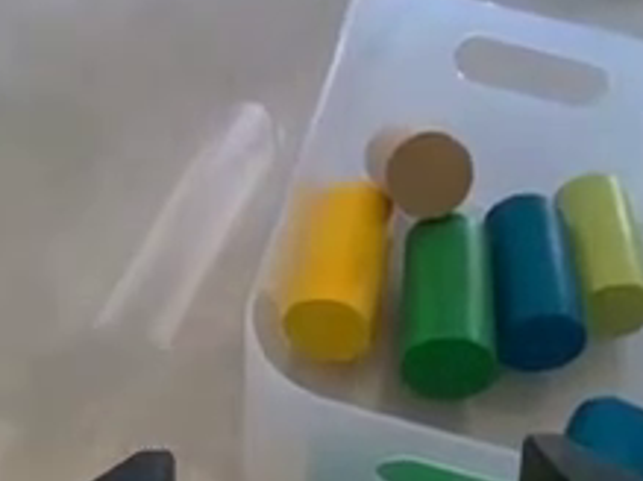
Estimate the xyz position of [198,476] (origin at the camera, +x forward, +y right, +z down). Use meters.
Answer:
(0.284, -0.038, 0.072)

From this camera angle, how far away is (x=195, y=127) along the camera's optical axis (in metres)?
0.40

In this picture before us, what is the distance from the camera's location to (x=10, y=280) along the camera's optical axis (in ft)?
1.06

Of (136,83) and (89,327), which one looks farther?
(136,83)

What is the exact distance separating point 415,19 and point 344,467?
174 millimetres

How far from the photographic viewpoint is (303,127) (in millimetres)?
416

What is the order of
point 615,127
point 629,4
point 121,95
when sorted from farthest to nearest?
point 629,4, point 121,95, point 615,127

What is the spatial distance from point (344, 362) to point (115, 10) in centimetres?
22.6

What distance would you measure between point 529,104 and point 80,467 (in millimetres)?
210

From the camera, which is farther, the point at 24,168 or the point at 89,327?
the point at 24,168

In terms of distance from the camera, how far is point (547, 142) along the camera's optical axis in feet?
1.23

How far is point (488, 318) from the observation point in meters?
0.31

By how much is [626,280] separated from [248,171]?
150mm

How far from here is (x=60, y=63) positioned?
1.370 feet

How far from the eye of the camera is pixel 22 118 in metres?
0.39

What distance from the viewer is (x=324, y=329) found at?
1.013 ft

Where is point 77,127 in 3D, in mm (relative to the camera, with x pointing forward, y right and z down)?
(389, -101, -46)

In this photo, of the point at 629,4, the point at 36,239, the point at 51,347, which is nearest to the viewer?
the point at 51,347

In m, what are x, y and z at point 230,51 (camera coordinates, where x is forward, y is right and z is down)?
(0.446, -0.043, -0.087)

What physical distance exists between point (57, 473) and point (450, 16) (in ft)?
0.69

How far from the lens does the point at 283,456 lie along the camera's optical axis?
26.4 cm

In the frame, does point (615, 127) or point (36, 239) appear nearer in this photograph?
point (36, 239)

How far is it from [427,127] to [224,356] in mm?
108
